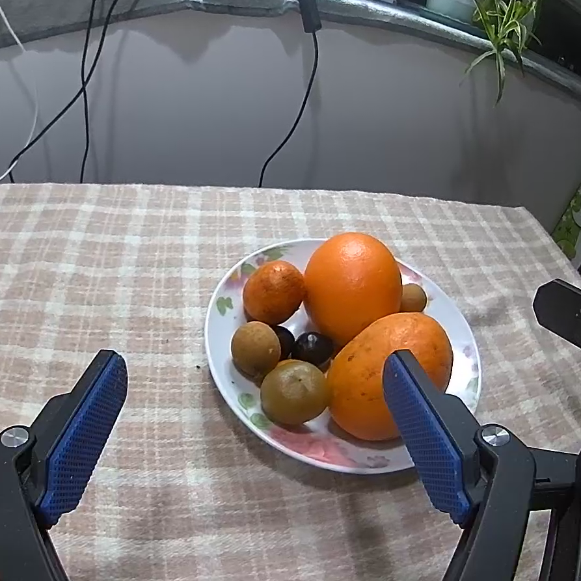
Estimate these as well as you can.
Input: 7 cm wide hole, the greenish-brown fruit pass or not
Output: Yes
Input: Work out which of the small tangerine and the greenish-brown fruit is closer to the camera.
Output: The greenish-brown fruit
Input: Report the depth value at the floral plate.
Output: 24.0 cm
